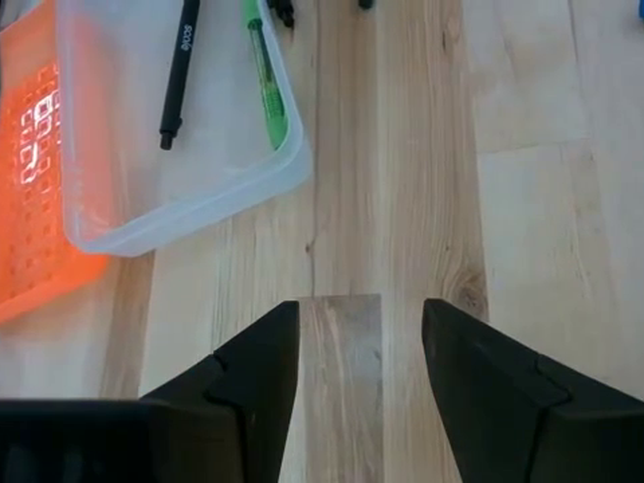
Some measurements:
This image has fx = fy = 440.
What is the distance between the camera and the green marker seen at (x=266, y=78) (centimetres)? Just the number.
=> 23.9
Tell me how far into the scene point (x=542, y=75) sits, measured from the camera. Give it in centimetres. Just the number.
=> 18.8
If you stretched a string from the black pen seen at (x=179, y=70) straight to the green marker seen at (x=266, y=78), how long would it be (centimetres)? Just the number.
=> 6.3
